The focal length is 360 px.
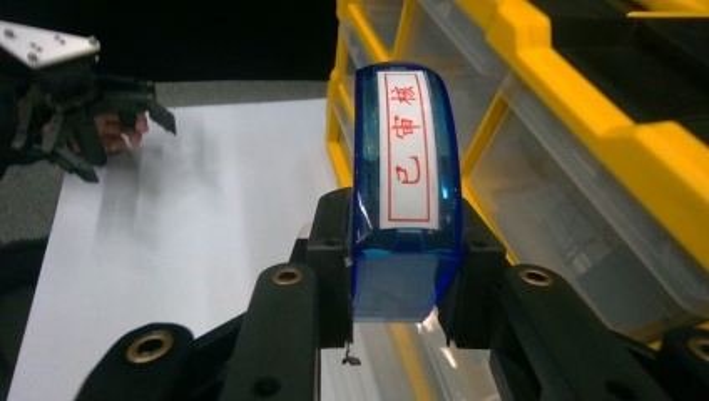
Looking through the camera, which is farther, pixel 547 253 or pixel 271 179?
pixel 271 179

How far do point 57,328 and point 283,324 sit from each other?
0.41 metres

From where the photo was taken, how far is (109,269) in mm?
384

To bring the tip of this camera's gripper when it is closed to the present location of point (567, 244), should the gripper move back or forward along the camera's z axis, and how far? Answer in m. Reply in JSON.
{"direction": "forward", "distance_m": 0.056}

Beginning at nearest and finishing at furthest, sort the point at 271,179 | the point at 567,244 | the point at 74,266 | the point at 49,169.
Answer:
the point at 567,244
the point at 74,266
the point at 271,179
the point at 49,169

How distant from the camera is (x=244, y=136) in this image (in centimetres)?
53.4

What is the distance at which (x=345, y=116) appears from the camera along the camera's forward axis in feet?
1.40

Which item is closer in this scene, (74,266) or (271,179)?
(74,266)

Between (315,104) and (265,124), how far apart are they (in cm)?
9.5

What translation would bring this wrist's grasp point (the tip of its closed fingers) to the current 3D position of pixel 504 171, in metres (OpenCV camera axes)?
(0.073, -0.022, 0.085)

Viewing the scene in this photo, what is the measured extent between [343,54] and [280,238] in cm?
22.7

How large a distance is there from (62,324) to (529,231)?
0.41 metres

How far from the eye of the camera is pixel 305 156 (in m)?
0.52

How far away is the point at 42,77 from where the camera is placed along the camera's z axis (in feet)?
1.12

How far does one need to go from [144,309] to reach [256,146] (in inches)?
10.14

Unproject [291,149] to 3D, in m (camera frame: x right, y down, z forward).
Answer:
(-0.090, -0.073, 0.528)

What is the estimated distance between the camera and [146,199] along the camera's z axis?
444 mm

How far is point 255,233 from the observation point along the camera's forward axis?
0.43 meters

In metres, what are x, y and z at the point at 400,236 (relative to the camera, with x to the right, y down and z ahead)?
(0.009, 0.007, 0.074)

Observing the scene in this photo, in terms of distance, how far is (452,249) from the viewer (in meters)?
0.07

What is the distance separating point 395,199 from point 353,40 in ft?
1.07

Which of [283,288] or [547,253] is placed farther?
[547,253]

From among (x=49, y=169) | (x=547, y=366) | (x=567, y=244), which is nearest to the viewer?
(x=547, y=366)

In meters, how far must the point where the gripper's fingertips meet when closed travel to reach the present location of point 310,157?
0.42

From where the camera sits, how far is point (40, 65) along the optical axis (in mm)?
332

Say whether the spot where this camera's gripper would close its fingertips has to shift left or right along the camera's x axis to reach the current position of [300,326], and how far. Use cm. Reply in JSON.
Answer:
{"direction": "left", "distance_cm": 1.7}

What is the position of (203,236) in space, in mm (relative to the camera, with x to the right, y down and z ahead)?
(-176, 43, 423)
